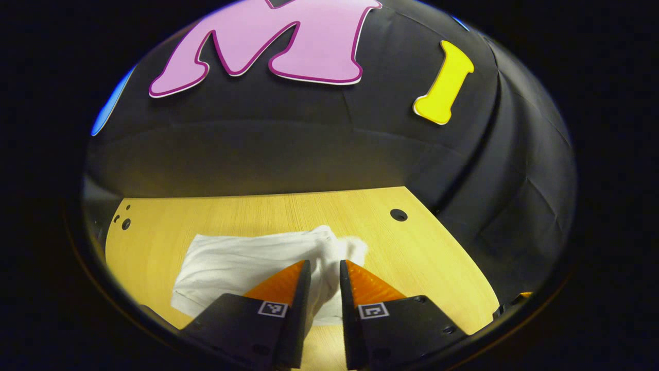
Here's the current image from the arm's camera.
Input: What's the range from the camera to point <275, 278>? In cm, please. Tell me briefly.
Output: 10.0 cm.
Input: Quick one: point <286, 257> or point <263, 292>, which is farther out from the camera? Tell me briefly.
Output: It would be point <286, 257>.
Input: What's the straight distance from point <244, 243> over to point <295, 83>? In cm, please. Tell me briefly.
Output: It comes to 33.9 cm.
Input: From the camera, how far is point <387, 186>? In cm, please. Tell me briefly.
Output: That's 52.5 cm.
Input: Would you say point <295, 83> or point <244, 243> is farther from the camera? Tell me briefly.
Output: Point <244, 243> is deeper.
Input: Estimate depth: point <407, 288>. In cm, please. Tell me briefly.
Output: The depth is 24.5 cm.
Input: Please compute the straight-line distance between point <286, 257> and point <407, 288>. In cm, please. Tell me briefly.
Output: Around 25.2 cm.
